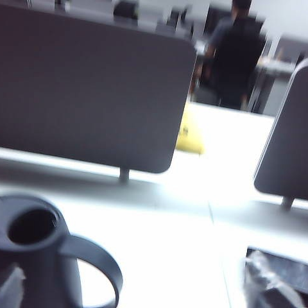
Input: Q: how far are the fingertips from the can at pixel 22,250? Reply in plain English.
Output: My estimate: 208 mm.
